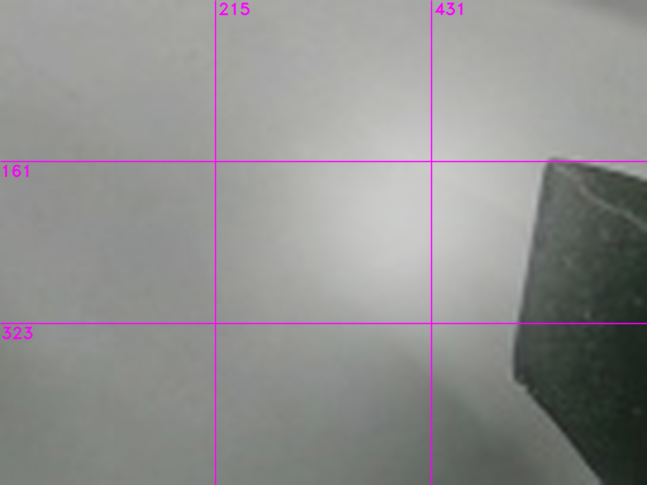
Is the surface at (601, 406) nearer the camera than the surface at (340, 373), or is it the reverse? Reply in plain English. Closer: the surface at (601, 406)
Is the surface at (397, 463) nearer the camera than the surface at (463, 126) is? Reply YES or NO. YES
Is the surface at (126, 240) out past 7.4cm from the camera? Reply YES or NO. YES
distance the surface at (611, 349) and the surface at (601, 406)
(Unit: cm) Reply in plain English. My estimate is 0.5cm.
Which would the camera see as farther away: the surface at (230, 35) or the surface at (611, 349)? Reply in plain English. The surface at (230, 35) is the more distant one.
